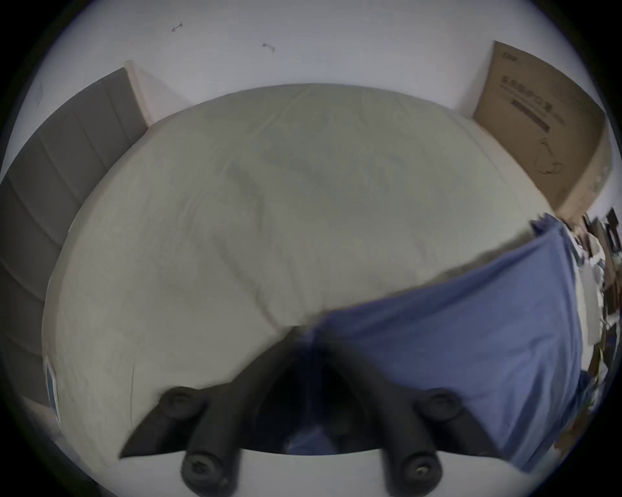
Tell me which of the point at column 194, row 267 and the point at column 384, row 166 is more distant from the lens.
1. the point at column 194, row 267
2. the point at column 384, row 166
2. the point at column 384, row 166
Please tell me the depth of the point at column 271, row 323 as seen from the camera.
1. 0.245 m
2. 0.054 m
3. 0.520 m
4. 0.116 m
4. 0.116 m
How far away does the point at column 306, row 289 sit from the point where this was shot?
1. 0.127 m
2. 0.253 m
1. 0.127 m
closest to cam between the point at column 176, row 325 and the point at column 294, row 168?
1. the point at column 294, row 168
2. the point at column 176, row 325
2. the point at column 176, row 325
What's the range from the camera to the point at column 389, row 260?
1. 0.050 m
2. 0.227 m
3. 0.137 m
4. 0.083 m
3. 0.137 m
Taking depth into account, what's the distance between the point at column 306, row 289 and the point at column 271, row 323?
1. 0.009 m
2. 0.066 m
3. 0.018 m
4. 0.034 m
4. 0.034 m
